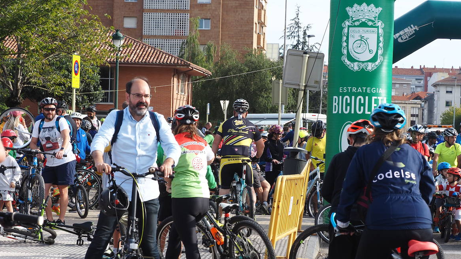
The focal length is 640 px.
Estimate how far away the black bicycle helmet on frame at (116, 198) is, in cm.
537.1
